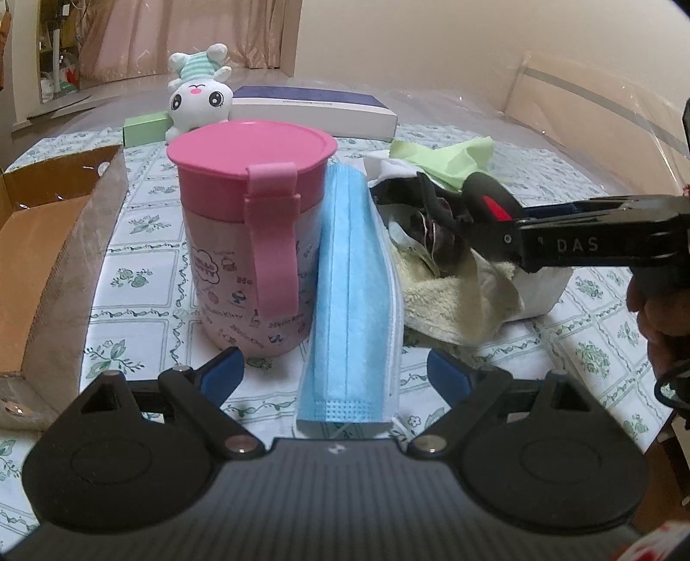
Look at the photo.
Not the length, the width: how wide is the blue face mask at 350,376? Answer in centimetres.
approx. 5.2 centimetres
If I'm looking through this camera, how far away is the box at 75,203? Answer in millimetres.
approx. 314 millimetres
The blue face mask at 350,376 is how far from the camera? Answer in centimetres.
approx. 15.7 centimetres
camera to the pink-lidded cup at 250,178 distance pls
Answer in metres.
approx. 0.123 metres
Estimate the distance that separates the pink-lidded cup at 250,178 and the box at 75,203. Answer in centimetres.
approx. 36.9 centimetres
